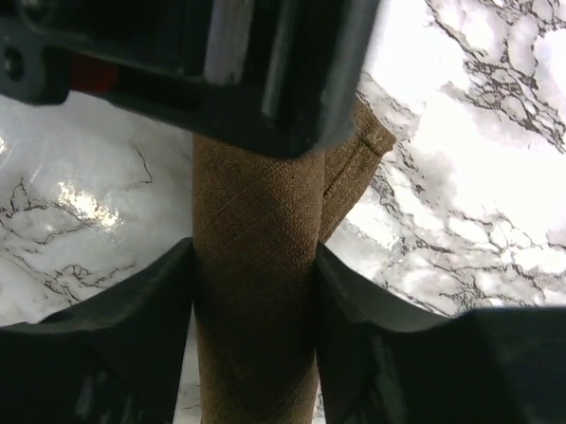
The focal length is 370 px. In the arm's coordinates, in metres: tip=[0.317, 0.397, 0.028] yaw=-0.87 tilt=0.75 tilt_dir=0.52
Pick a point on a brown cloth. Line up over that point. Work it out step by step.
Brown cloth: at (264, 211)
Where the gripper would land: (250, 247)
Offset right in the picture ≈ 0.000 m
Offset up in the picture ≈ 0.021 m
Picture right, in the arm's axes = (cos(yaw), sin(yaw)) = (cos(-0.87), sin(-0.87)) = (0.645, -0.764)
Picture up, in the arm's axes = (-sin(yaw), cos(yaw)) = (0.764, 0.645)
Move = offset right × picture right + offset up × picture up = 0.000 × (0.645, -0.764) + 0.021 × (0.764, 0.645) = (0.016, 0.014) m
Target = tip + move = (0.317, 0.397) + (0.016, 0.014) = (0.333, 0.411) m
Length of the move = √(0.016² + 0.014²) = 0.021 m
Lined up before the move (within 0.02 m)? 0.021 ≥ 0.02, so no
